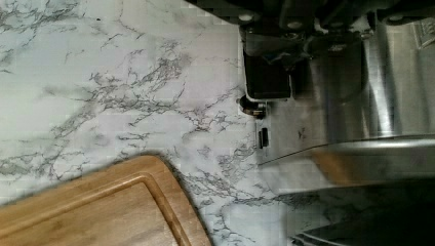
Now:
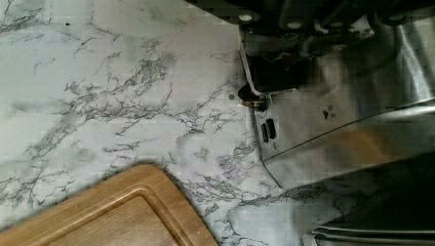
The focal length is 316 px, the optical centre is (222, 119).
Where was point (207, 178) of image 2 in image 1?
[206, 174]
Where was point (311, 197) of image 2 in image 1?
[302, 204]
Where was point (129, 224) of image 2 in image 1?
[130, 206]
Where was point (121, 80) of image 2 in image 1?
[140, 75]
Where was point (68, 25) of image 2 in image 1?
[98, 20]
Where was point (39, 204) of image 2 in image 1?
[57, 178]
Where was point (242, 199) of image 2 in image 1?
[236, 197]
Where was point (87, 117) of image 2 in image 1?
[106, 106]
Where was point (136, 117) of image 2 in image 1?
[149, 110]
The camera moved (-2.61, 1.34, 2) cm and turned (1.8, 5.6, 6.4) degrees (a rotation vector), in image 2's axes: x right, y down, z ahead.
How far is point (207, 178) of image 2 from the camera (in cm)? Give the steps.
Match in image 1: (206, 174)
Lens distortion: small
With the camera's turn undone = (206, 174) rotated by (-1.8, -5.6, -6.4) degrees = (182, 188)
Shift in x = 182 - 207 = -25 px
Pixels from centre = 182 - 222 = -40 px
Depth = (focal length × move right - pixels from centre × move ahead) / shift = (316 × (-2.61) - (-40) × 2) / (-25) = (-824.76 - (-80)) / (-25) = -744.76 / (-25) = 29.8 cm
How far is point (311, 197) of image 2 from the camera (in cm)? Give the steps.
Match in image 1: (302, 204)
Lens distortion: small
With the camera's turn undone = (302, 204) rotated by (-1.8, -5.6, -6.4) degrees = (280, 205)
Shift in x = 280 - 311 = -31 px
Pixels from centre = 280 - 222 = 58 px
Depth = (focal length × move right - pixels from centre × move ahead) / shift = (316 × (-2.61) - 58 × 2) / (-31) = (-824.76 - 116) / (-31) = -940.76 / (-31) = 30.3 cm
